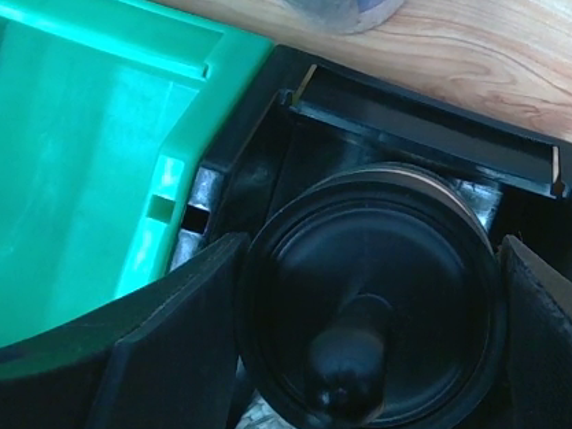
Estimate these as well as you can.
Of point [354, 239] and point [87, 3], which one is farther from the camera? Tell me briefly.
That's point [87, 3].

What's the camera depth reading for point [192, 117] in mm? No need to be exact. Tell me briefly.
I'd estimate 177 millimeters.

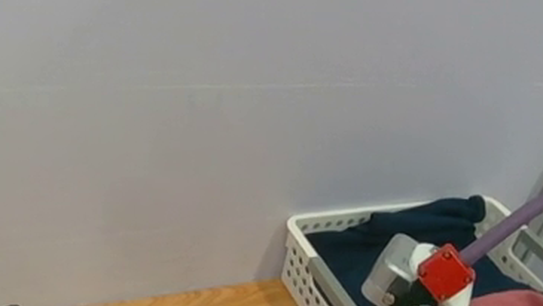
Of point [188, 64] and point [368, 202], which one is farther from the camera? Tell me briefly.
That's point [368, 202].

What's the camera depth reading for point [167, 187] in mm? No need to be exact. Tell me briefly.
I'd estimate 582 millimeters.

